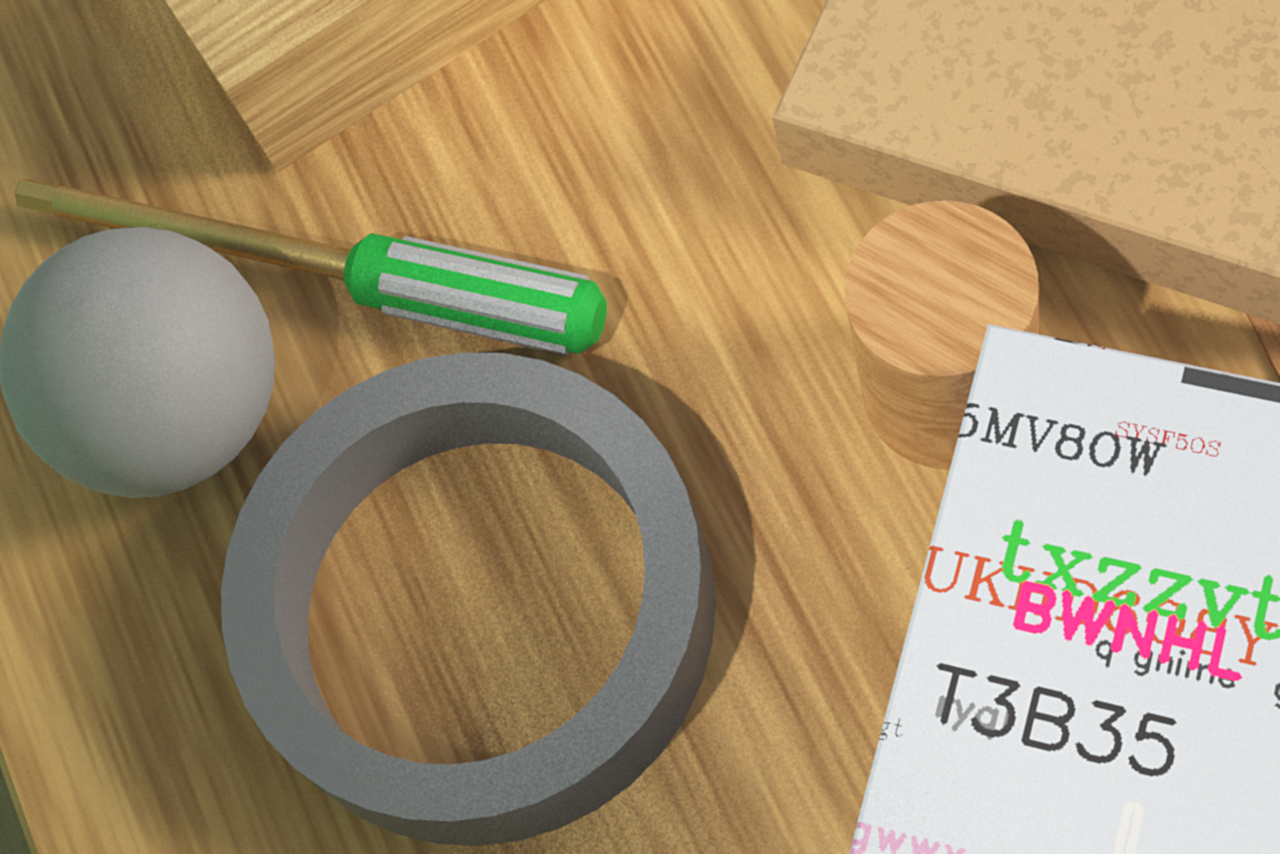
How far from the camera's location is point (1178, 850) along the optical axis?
15.24 inches

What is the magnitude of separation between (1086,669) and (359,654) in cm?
16.5

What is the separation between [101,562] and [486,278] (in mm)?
104

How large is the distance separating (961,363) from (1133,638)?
0.226ft

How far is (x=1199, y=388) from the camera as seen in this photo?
415mm

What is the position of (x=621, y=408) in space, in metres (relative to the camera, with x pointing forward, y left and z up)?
(0.481, 0.004, 0.004)

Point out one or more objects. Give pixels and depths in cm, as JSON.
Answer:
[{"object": "ball", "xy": [136, 362], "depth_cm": 46.9}]

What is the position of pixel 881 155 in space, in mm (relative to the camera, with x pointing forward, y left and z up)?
(495, -51, 57)

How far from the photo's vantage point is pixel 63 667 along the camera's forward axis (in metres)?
0.506

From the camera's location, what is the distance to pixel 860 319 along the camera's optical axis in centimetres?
45.1

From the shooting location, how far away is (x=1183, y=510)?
40.8 cm

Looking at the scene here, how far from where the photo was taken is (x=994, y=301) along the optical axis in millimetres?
448

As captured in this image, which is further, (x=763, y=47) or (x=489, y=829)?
(x=763, y=47)

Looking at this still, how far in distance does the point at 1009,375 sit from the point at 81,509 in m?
0.214

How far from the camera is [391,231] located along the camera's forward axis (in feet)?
1.745

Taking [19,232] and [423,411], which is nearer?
[423,411]

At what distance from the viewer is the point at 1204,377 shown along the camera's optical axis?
416mm

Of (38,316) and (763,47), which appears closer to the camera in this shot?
(38,316)
